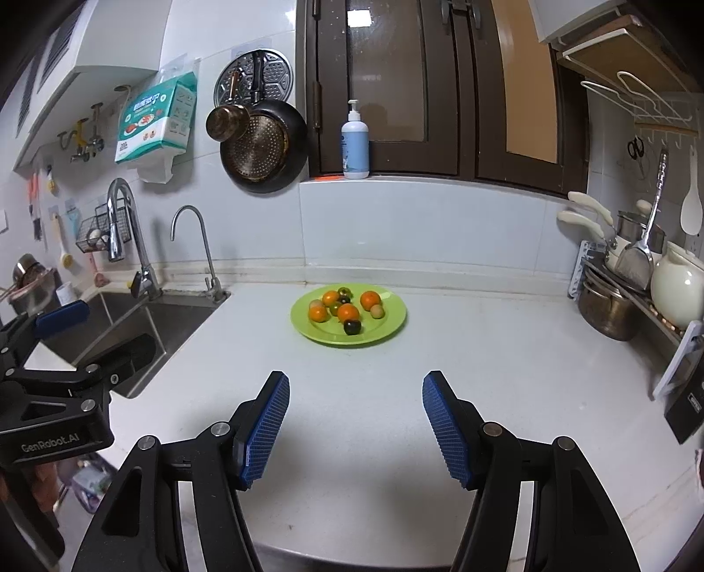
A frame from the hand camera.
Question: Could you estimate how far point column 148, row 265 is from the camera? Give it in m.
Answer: 0.63 m

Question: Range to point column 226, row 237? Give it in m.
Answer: 0.65 m

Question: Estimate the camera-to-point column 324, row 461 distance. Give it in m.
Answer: 0.26 m

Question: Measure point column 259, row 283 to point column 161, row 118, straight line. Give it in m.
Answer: 0.51 m

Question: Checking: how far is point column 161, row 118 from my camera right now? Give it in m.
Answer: 0.40 m

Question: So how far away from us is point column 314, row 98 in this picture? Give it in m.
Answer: 0.50 m

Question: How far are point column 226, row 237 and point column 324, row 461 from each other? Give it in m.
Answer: 0.61 m

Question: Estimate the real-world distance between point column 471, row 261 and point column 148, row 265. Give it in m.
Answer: 0.89 m

